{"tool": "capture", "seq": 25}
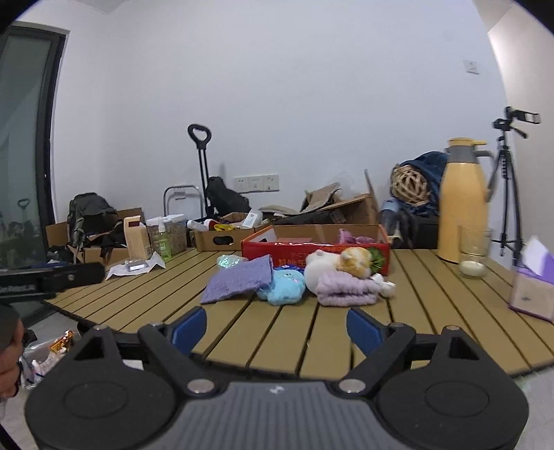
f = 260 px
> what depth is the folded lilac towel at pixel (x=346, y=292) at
399 millimetres
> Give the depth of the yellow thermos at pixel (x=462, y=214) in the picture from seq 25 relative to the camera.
492 millimetres
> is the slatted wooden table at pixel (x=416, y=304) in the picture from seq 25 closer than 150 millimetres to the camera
no
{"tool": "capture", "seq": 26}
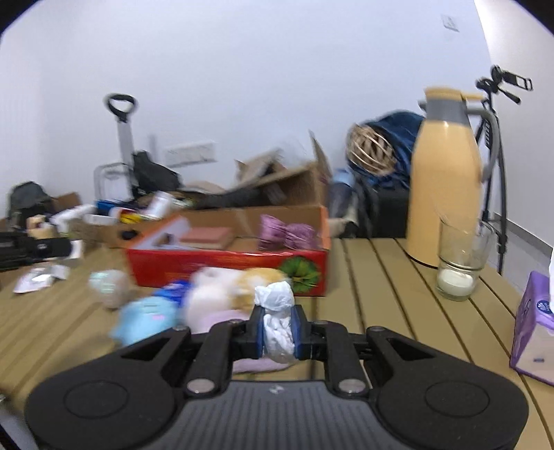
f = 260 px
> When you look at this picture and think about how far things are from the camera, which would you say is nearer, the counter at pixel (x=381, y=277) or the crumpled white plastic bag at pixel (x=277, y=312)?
the crumpled white plastic bag
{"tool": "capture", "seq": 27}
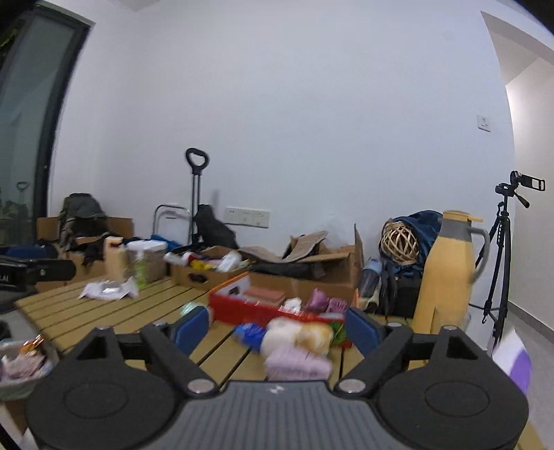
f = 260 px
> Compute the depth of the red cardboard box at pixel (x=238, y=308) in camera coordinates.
539 millimetres
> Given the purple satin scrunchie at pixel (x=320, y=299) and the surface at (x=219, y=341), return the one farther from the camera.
the purple satin scrunchie at pixel (x=320, y=299)
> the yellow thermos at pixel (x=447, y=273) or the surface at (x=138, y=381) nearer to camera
the surface at (x=138, y=381)
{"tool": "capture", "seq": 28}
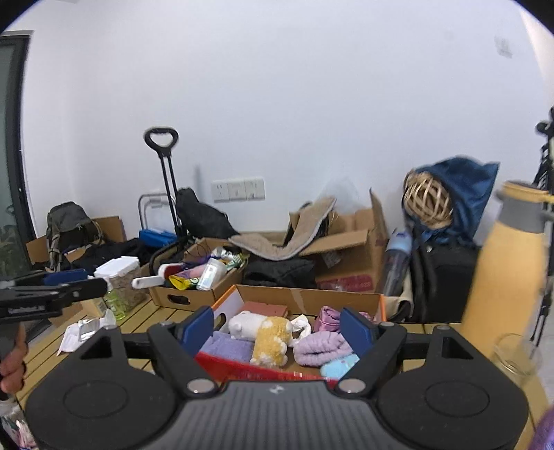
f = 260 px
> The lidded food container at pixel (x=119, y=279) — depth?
592 millimetres
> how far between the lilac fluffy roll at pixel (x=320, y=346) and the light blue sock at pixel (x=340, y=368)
54 millimetres
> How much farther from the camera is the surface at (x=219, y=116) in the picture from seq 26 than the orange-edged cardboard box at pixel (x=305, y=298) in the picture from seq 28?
460 millimetres
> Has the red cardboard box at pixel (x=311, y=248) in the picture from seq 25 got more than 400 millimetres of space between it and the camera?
yes
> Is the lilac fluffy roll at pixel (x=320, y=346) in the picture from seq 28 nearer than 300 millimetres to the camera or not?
no
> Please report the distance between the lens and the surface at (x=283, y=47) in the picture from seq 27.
1165 millimetres
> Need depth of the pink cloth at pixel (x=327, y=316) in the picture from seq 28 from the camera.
453 millimetres
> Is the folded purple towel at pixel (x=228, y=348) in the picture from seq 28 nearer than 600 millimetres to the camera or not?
yes
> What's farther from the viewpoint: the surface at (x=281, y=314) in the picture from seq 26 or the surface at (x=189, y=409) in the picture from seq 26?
the surface at (x=281, y=314) in the picture from seq 26
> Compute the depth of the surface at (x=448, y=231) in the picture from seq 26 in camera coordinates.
285 millimetres
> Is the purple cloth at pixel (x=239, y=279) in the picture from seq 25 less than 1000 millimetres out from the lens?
yes
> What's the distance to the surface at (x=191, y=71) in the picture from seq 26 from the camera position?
915 millimetres
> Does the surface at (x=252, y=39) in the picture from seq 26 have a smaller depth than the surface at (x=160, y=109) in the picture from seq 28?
yes
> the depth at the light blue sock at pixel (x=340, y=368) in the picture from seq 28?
351 millimetres
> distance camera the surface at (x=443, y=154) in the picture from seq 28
799 millimetres
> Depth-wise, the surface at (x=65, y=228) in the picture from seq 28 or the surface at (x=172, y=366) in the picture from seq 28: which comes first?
the surface at (x=172, y=366) in the picture from seq 28
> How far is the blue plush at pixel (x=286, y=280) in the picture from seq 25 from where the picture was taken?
439 millimetres
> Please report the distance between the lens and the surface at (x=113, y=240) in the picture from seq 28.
1416 millimetres
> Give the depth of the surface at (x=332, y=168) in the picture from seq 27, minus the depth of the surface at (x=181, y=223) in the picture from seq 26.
653 millimetres
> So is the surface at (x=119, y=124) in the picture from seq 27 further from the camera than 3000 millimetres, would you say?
no
